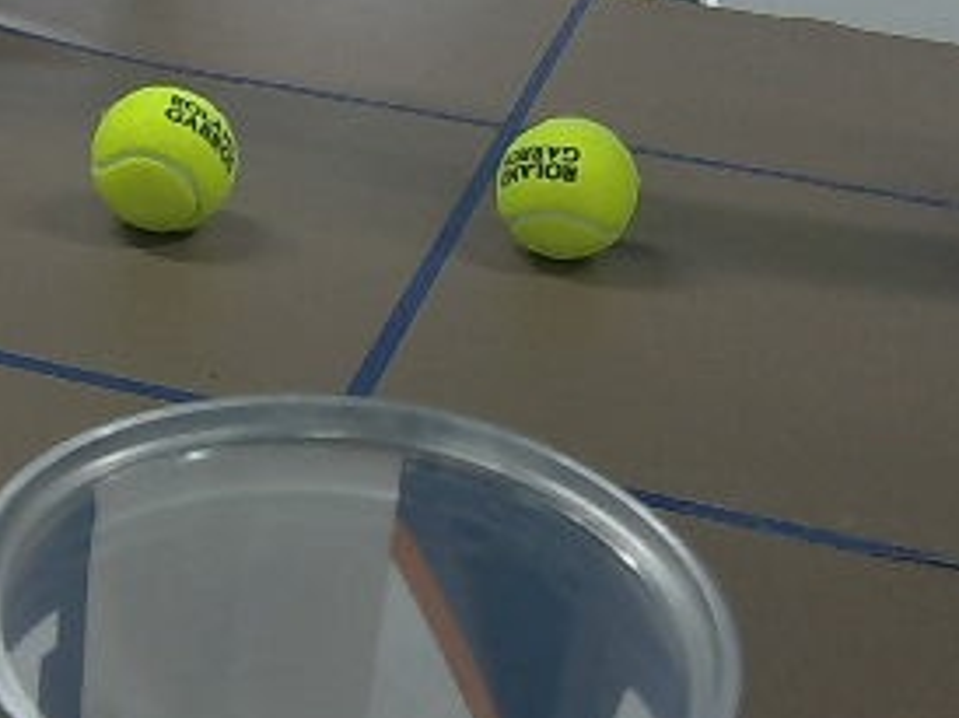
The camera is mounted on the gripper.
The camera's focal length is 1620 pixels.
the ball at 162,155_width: 2.6 inches
